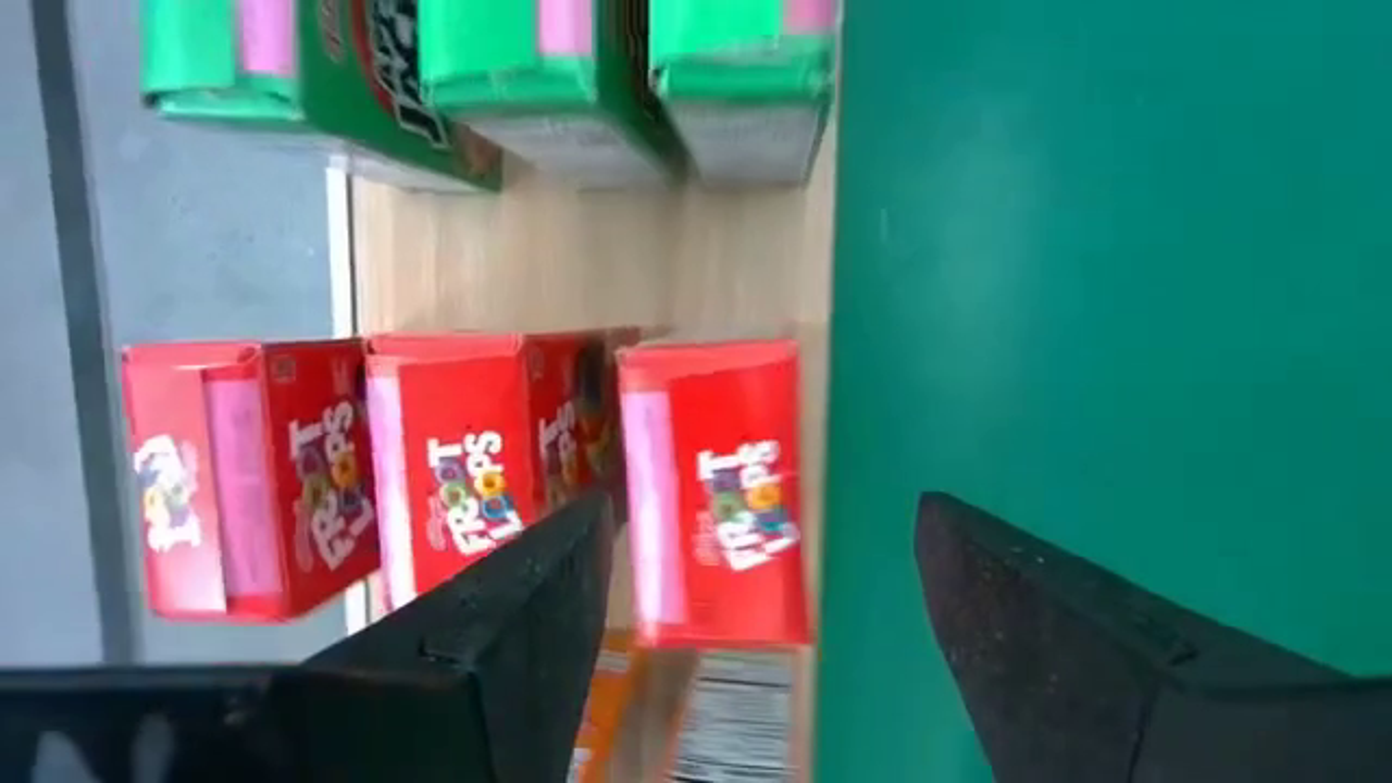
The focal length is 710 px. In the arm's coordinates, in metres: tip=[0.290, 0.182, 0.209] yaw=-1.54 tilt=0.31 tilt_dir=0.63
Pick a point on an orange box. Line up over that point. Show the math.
Orange box: at (620, 662)
Where the gripper would land: (787, 463)
Gap right in the picture ≈ -0.069 m
Gap up in the picture ≈ -0.097 m
Picture right, in the arm's axes = (cos(yaw), sin(yaw)) = (cos(-1.54), sin(-1.54)) = (0.031, -1.000)
Picture up, in the arm's axes = (-sin(yaw), cos(yaw)) = (1.000, 0.031)
Move = gap right × picture right + gap up × picture up = -0.069 × (0.031, -1.000) + (-0.097) × (1.000, 0.031) = (-0.099, 0.066) m
New position = tip + move = (0.290, 0.182) + (-0.099, 0.066) = (0.191, 0.248) m
Distance to move = √((-0.099)² + 0.066²) = 0.119 m
Lined up before moving (within 0.02 m)? 0.119 ≥ 0.02, so no
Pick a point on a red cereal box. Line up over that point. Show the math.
Red cereal box: at (707, 392)
Where the gripper would land: (787, 463)
Gap right in the picture ≈ -0.017 m
Gap up in the picture ≈ 0.017 m
Picture right, in the arm's axes = (cos(yaw), sin(yaw)) = (cos(-1.54), sin(-1.54)) = (0.031, -1.000)
Picture up, in the arm's axes = (-sin(yaw), cos(yaw)) = (1.000, 0.031)
Move = gap right × picture right + gap up × picture up = -0.017 × (0.031, -1.000) + 0.017 × (1.000, 0.031) = (0.016, 0.018) m
New position = tip + move = (0.290, 0.182) + (0.016, 0.018) = (0.306, 0.200) m
Distance to move = √(0.016² + 0.018²) = 0.024 m
Lined up before moving (within 0.02 m)? 0.024 ≥ 0.02, so no
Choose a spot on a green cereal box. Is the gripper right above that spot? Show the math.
Green cereal box: at (742, 53)
Where the gripper would land: (787, 463)
Gap right in the picture ≈ -0.009 m
Gap up in the picture ≈ 0.086 m
Picture right, in the arm's axes = (cos(yaw), sin(yaw)) = (cos(-1.54), sin(-1.54)) = (0.031, -1.000)
Picture up, in the arm's axes = (-sin(yaw), cos(yaw)) = (1.000, 0.031)
Move = gap right × picture right + gap up × picture up = -0.009 × (0.031, -1.000) + 0.086 × (1.000, 0.031) = (0.086, 0.012) m
New position = tip + move = (0.290, 0.182) + (0.086, 0.012) = (0.376, 0.194) m
Distance to move = √(0.086² + 0.012²) = 0.087 m
Lined up (within 0.02 m)? 0.087 ≥ 0.02, so no
